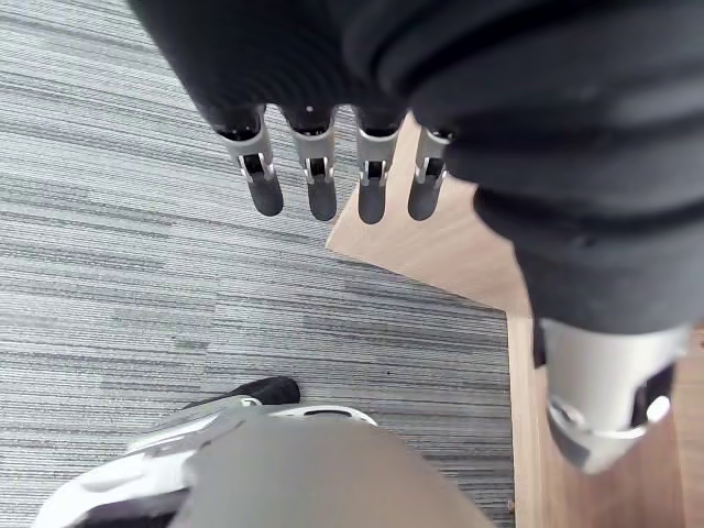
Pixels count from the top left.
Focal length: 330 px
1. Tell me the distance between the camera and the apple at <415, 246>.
This photo doesn't show any apple.
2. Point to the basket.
I can't spot any basket.
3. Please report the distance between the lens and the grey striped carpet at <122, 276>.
about 56.0 centimeters
